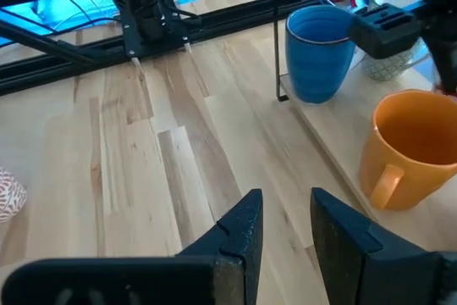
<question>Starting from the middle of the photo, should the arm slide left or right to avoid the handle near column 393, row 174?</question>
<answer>Left.</answer>
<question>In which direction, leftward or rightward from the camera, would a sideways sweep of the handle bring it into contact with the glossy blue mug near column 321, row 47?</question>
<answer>Leftward.</answer>
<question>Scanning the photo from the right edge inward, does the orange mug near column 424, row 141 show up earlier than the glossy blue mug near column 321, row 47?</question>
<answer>Yes.</answer>
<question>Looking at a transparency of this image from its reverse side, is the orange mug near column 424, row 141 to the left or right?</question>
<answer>Left.</answer>
